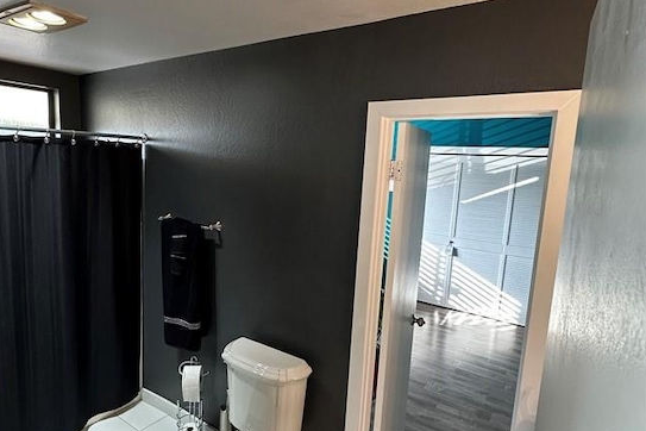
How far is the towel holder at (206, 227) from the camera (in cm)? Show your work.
Edges: (158, 216), (222, 227)
True size ≈ 37.4 cm
Size in pixels = √((222 - 158)² + (227 - 216)²) = 65 px
Focal length ≈ 390 px
Distance = focal length × true size / size in pixels = 390 × 37.4 / 65 = 224.4 cm
